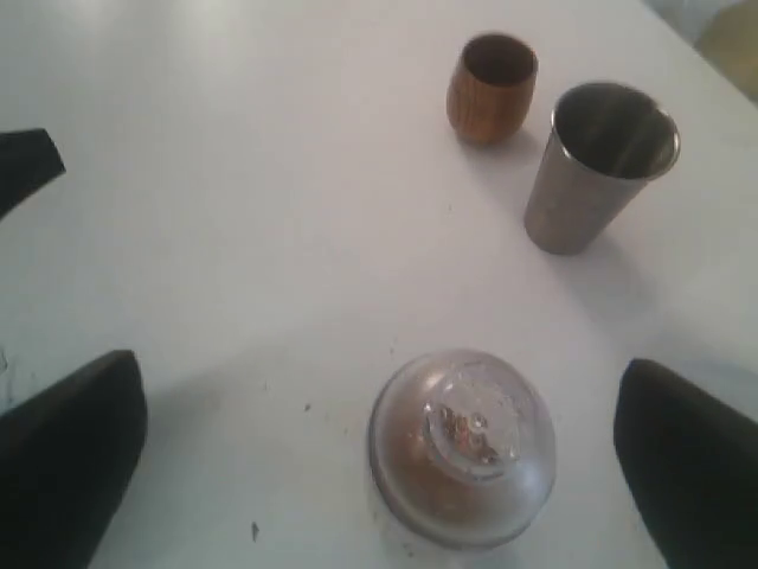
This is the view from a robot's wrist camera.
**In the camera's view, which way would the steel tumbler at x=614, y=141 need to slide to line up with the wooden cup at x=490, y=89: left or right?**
left

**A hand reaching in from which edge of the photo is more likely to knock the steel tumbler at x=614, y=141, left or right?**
right

